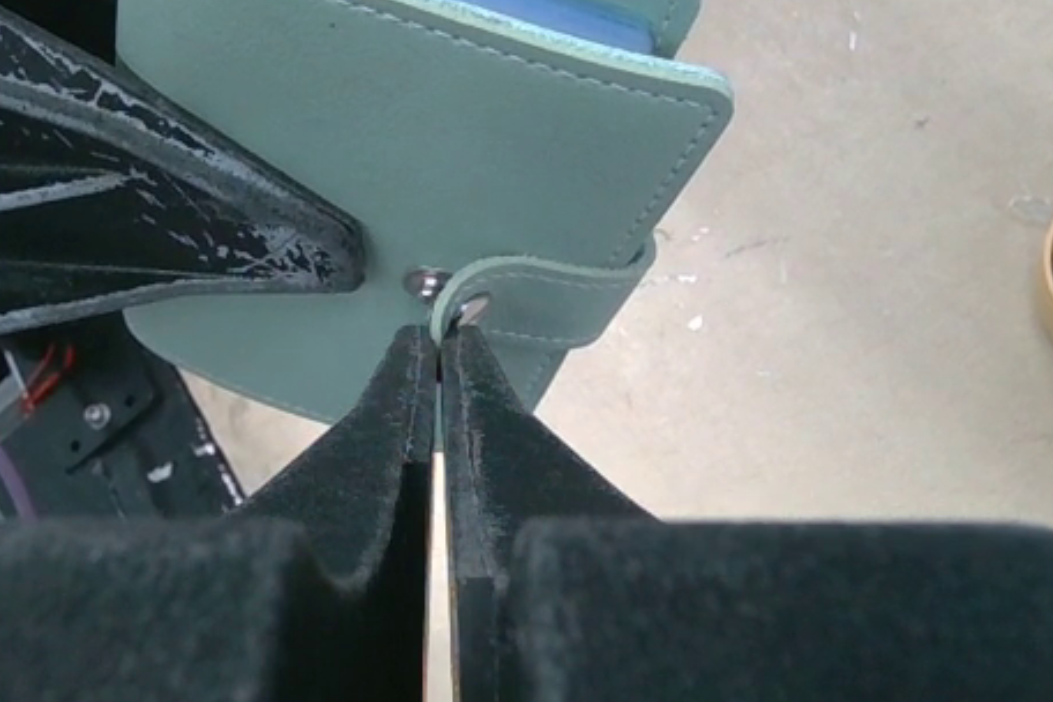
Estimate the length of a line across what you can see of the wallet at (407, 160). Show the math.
True span ≈ 7.3 cm
Edge pixels: (139, 77), (652, 237)
Span in the image = √((652 - 139)² + (237 - 77)²) = 537 px
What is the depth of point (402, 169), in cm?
13.5
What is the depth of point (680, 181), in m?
0.130
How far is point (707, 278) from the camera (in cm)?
46.6
